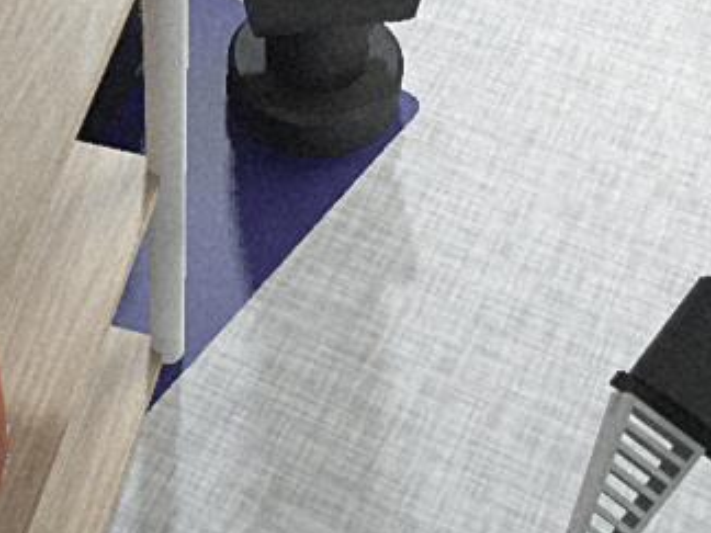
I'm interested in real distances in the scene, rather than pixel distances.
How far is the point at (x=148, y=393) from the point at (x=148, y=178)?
14.4 cm
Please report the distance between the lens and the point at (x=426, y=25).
90.8 cm
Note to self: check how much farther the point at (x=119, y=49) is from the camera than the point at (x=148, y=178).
17.6 cm
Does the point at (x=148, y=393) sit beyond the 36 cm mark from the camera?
yep
